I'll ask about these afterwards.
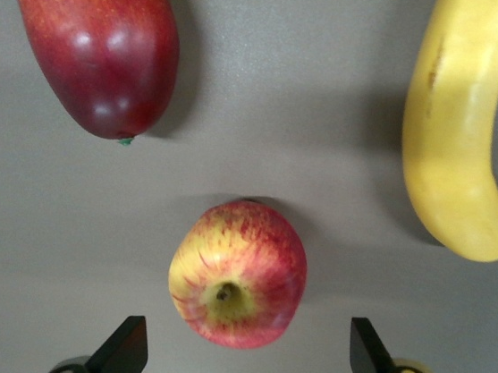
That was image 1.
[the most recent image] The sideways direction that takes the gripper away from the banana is left.
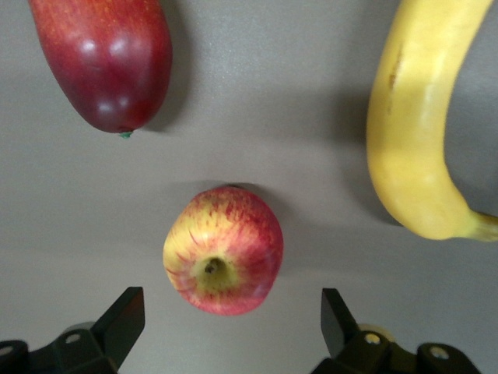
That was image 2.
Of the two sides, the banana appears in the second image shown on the right.
